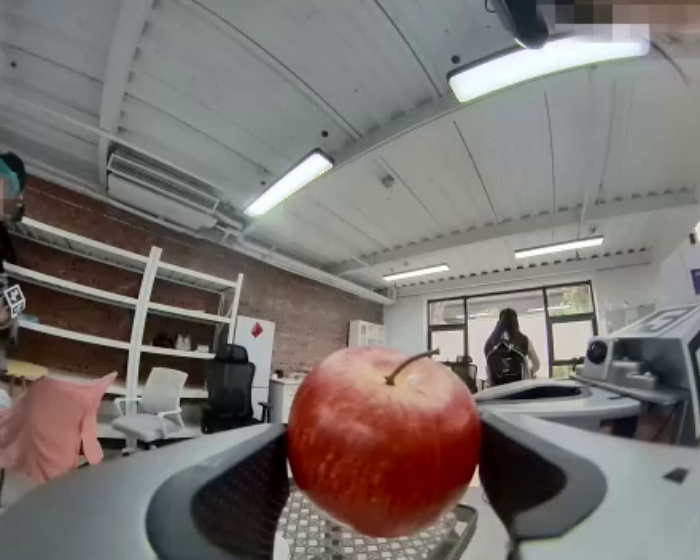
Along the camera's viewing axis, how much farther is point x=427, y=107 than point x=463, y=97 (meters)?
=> approx. 0.38 m
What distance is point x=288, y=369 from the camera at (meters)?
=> approx. 3.57 m
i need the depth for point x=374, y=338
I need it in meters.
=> approx. 5.03 m
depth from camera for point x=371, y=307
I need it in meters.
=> approx. 5.57 m
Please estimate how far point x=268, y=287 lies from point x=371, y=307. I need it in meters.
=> approx. 2.69 m
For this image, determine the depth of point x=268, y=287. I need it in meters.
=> approx. 3.60 m
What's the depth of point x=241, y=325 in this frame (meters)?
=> approx. 2.62 m
